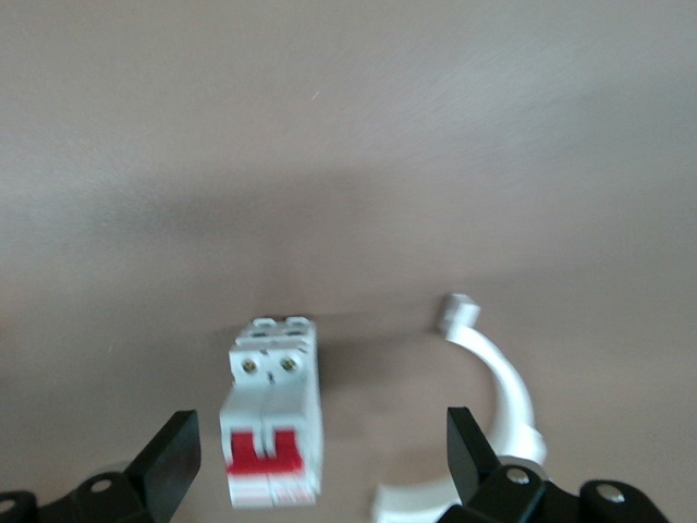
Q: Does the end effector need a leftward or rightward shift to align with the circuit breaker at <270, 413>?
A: Left, I think.
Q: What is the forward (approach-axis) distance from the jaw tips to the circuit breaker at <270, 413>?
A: 0.3 in in the pointing direction.
